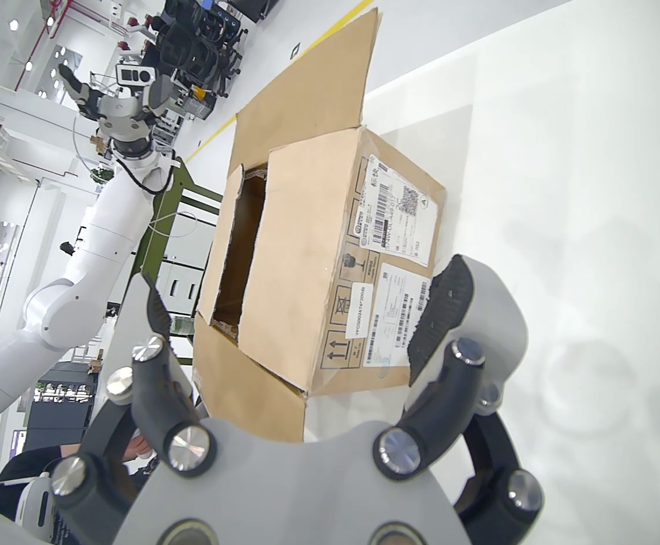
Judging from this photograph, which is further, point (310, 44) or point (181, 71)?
point (181, 71)

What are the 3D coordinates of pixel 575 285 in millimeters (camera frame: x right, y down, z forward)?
(206, 11, 239)

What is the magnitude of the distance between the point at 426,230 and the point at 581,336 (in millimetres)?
161

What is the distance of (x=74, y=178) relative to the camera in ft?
15.705

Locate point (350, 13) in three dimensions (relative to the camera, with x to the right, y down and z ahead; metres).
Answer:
(0.136, -1.680, 1.643)

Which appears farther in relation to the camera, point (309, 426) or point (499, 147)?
point (309, 426)

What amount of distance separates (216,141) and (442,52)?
2.995m

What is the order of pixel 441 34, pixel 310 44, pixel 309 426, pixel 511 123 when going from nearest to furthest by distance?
pixel 511 123, pixel 309 426, pixel 441 34, pixel 310 44

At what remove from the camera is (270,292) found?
27.4cm

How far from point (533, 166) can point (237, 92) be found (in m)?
3.731

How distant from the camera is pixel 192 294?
187.5 cm

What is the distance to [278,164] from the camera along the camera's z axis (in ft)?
1.007

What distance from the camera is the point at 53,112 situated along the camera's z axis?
12.401 ft

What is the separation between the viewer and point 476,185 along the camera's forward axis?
314 mm

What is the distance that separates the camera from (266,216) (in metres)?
0.299

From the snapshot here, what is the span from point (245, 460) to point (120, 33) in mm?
7968

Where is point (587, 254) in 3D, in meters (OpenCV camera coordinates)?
(0.215, -0.015, 0.236)

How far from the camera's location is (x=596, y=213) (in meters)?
0.234

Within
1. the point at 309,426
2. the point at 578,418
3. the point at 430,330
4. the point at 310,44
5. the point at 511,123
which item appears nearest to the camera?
the point at 430,330

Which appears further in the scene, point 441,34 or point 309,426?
point 441,34

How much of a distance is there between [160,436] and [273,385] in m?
0.210

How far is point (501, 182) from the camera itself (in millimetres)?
295

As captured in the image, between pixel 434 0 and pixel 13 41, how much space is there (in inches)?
281.45
